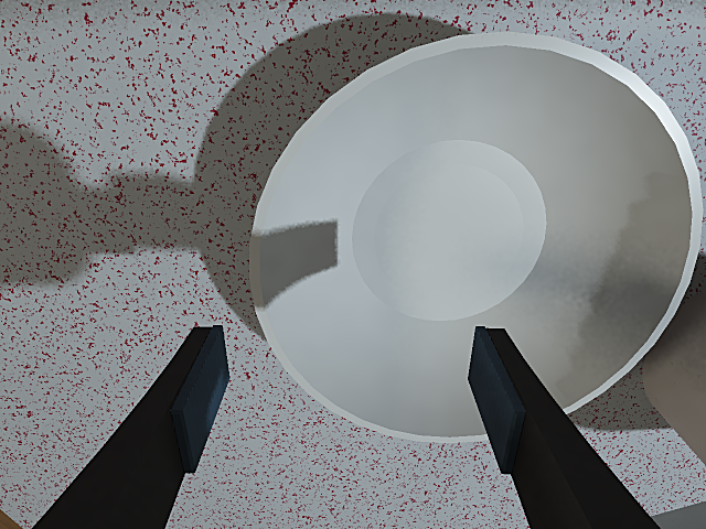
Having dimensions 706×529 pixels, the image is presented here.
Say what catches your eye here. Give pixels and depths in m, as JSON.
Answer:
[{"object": "bowl", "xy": [474, 230], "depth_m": 0.165}]

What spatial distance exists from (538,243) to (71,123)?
0.17 metres

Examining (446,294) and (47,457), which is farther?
(47,457)

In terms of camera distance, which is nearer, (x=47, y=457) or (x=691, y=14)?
(x=691, y=14)

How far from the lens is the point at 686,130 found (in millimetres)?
155

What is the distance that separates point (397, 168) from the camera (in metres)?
0.15

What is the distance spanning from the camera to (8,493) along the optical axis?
226mm

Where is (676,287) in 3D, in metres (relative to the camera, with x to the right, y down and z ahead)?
(0.099, 0.007, 0.138)

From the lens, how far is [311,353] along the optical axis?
15.6cm

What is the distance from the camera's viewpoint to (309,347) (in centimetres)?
15.6

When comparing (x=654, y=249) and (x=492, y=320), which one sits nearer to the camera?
(x=654, y=249)

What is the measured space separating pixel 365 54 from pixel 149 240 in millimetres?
103

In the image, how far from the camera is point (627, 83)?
0.369 ft

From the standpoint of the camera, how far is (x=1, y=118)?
5.88 inches

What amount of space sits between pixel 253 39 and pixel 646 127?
0.384ft

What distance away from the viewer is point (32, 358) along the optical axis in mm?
191

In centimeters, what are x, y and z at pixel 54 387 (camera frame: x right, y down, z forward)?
(-13.1, 5.4, 19.8)

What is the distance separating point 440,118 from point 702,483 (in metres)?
0.24
